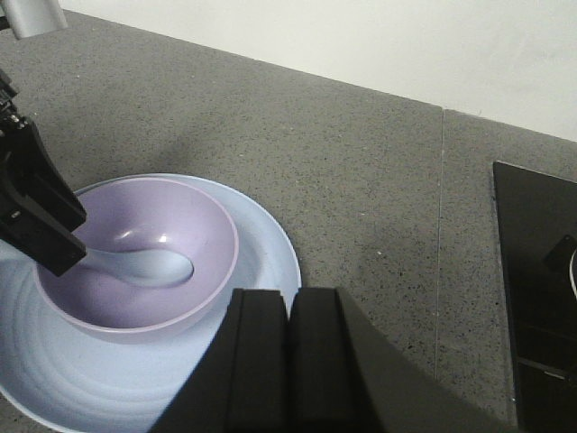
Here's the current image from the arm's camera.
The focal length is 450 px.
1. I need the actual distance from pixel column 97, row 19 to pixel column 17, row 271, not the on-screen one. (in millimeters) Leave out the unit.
471
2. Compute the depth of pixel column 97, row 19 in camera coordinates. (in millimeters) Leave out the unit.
665
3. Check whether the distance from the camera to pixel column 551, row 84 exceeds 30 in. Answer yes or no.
no
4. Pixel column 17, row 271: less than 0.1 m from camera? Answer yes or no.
no
